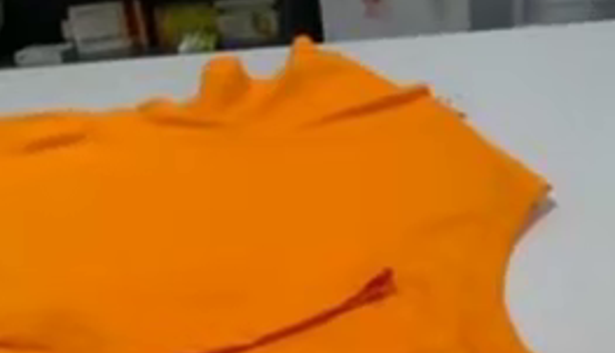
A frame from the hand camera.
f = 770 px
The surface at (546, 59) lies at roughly 52.7 centimetres from the camera.
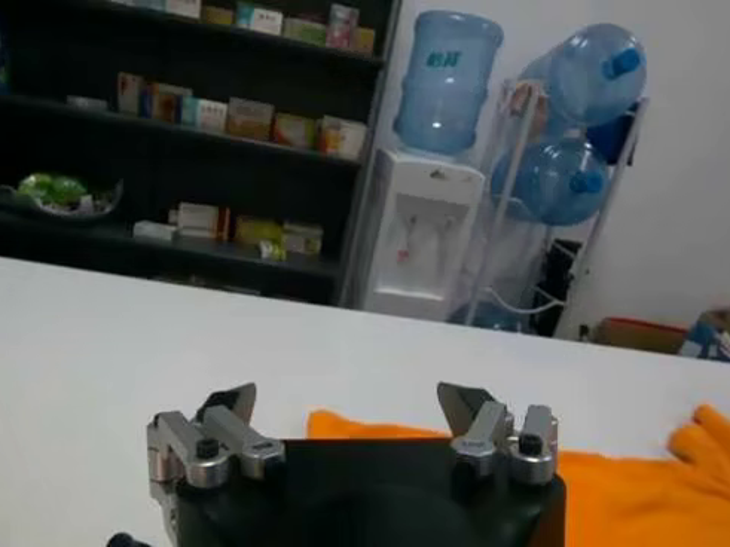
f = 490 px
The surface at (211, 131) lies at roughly 150.7 centimetres from the camera.
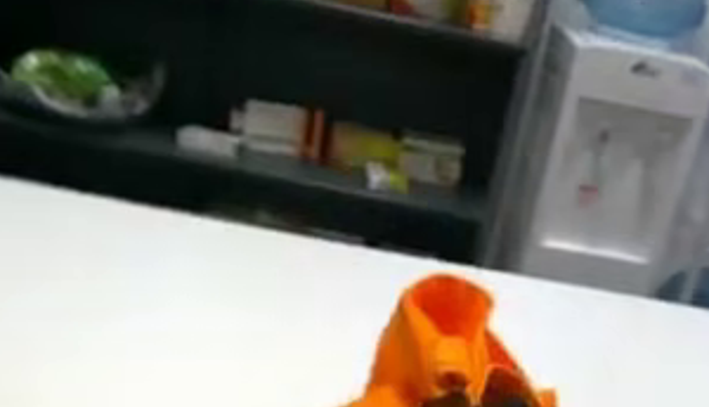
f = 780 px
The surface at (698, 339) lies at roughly 57.8 centimetres from the camera.
